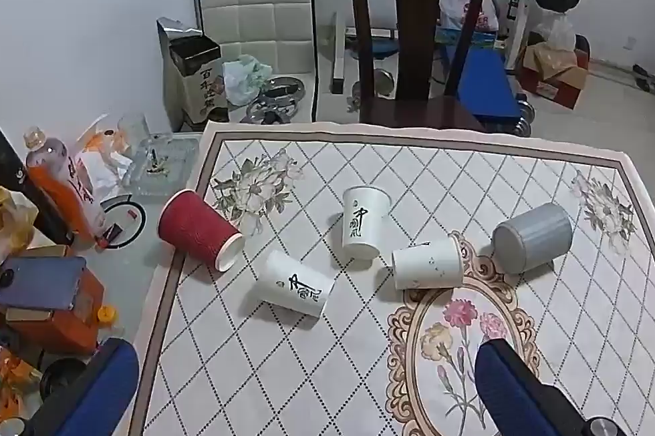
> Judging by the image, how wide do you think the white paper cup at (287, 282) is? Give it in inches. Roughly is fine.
2
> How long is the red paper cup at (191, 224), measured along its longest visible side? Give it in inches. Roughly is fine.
5
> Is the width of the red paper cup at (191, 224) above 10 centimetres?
No.
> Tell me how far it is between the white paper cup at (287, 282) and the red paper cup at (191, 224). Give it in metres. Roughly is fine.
0.16
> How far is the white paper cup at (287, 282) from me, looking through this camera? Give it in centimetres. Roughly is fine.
50
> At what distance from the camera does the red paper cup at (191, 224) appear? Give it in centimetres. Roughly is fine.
54
